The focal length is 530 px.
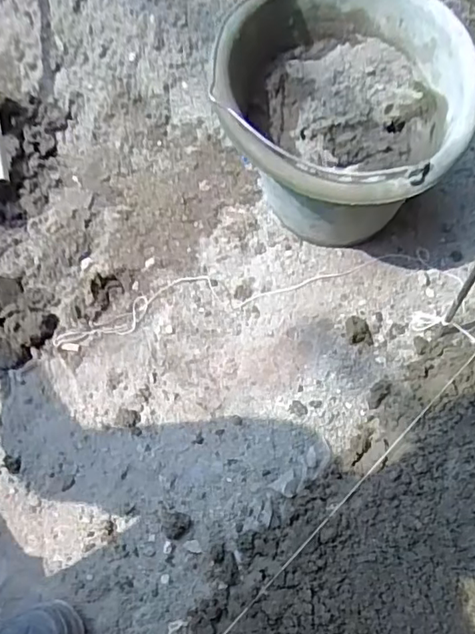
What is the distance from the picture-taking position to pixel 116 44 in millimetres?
926

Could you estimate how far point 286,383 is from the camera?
62.4cm

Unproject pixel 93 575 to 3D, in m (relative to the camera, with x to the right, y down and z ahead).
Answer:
(-0.160, 0.290, 0.568)

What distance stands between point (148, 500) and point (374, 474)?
0.263 metres

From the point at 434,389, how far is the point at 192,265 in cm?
35.0

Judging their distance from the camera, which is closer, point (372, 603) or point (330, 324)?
point (372, 603)

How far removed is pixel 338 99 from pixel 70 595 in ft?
1.995

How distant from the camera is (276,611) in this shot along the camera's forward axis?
18.35 inches

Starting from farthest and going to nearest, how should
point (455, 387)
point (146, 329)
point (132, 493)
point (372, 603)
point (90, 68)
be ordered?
1. point (90, 68)
2. point (146, 329)
3. point (132, 493)
4. point (455, 387)
5. point (372, 603)

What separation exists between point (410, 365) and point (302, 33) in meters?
0.376

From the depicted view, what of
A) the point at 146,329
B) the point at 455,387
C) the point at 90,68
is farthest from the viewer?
the point at 90,68

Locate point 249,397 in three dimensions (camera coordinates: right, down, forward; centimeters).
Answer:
(1.7, 10.0, 62.5)

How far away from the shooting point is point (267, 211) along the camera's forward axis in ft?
2.402

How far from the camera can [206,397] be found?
25.22 inches

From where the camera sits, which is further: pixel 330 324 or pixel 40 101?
pixel 40 101

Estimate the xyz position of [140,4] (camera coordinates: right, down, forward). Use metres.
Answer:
(-0.119, -0.400, 0.895)

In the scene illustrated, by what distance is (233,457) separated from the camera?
595 millimetres

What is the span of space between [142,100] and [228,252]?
27.5 centimetres

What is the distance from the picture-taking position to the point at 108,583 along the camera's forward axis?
56.0 cm

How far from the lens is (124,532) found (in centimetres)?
59.1

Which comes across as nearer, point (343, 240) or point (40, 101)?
point (343, 240)

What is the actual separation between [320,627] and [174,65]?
74.4 cm

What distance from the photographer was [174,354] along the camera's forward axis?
0.686 meters
